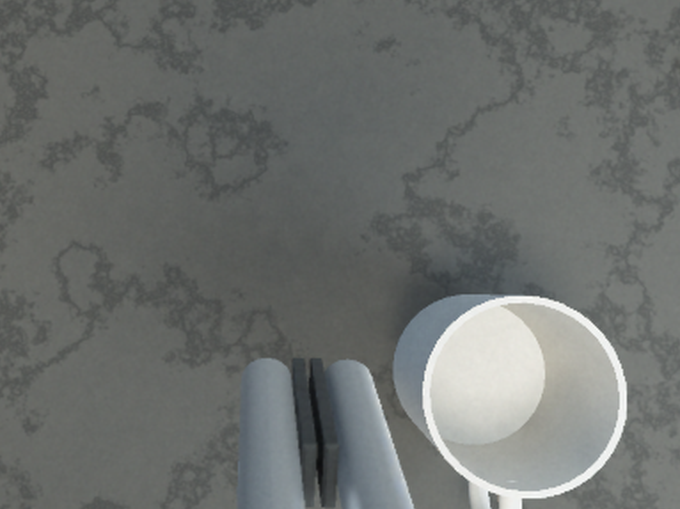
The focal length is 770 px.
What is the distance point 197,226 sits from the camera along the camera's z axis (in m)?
0.448

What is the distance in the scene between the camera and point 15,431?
436mm

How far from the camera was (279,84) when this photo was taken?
0.454 metres

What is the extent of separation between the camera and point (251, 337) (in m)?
0.447

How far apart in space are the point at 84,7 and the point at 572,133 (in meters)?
0.298

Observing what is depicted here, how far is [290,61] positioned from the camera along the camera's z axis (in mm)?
455

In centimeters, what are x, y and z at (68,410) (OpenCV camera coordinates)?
(-15.8, 9.1, 43.9)

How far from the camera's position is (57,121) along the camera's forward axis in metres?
0.446

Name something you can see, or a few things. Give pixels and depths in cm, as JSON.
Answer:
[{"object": "mug", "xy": [512, 399], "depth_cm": 45.0}]

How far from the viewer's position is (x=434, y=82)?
46.0 centimetres

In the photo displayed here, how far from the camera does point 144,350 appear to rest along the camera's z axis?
443mm

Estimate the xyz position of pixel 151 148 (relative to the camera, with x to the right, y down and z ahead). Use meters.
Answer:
(-0.112, -0.063, 0.448)
